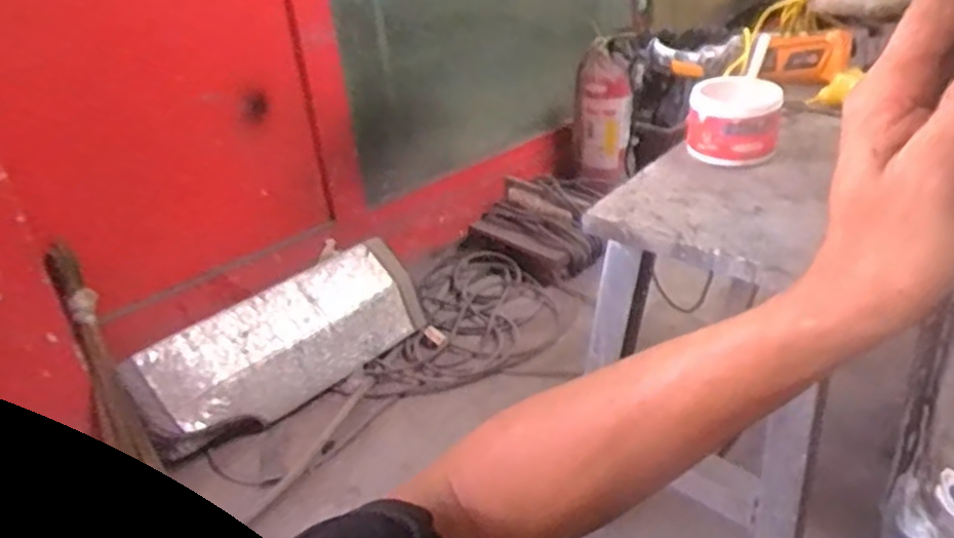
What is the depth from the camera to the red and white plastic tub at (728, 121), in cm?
87.8
